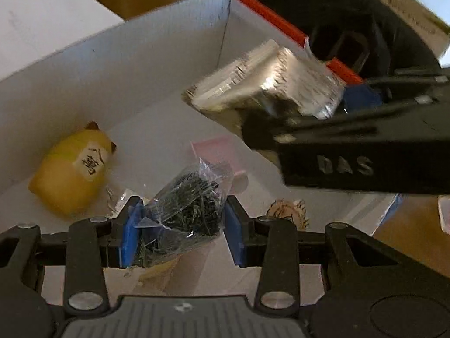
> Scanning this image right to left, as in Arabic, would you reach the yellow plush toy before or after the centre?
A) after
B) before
A
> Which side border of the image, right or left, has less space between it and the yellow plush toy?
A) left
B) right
A
